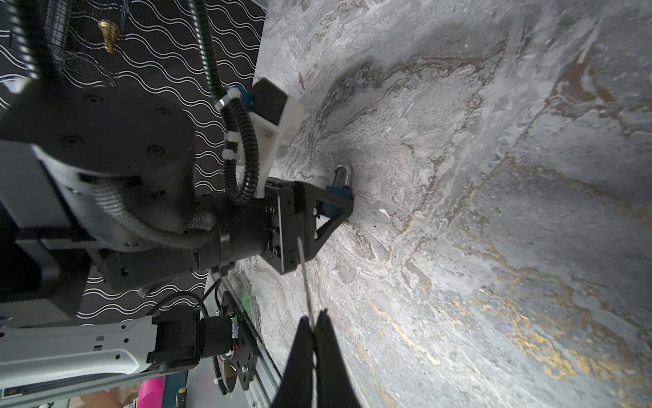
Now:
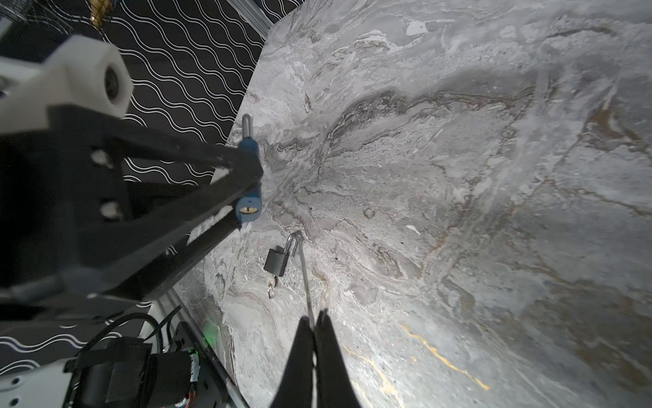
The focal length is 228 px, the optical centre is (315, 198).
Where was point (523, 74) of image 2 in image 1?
[496, 24]
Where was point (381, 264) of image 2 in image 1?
[358, 247]
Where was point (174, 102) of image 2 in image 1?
[192, 101]
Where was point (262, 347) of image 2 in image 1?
[277, 314]
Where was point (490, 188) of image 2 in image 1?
[453, 168]
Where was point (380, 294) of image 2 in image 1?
[358, 274]
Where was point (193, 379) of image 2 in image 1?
[234, 336]
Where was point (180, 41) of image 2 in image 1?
[187, 39]
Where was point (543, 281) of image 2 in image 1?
[492, 267]
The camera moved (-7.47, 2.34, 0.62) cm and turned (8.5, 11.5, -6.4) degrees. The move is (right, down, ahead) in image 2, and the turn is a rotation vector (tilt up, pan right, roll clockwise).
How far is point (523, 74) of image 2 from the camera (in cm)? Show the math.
Match in image 1: (496, 24)
Lens distortion: small, but non-square pixels can throw off triangulation
Depth by eye ≈ 19.6 cm
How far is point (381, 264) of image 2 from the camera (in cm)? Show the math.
Match in image 1: (358, 247)
Lens distortion: small
Corrected for the turn = (358, 247) rotated by (-8.5, -11.5, 6.4) degrees = (305, 285)
Shift in x = 305 − 381 = -76 px
Pixels from centre = 305 − 315 = -10 px
Depth = (focal length × move right − pixels from centre × move ahead) ÷ shift = (228 × (-7.47) − (-10) × 0.62) ÷ (-76) = (-1703.16 − (-6.2)) ÷ (-76) = -1696.96 ÷ (-76) = 22.3 cm
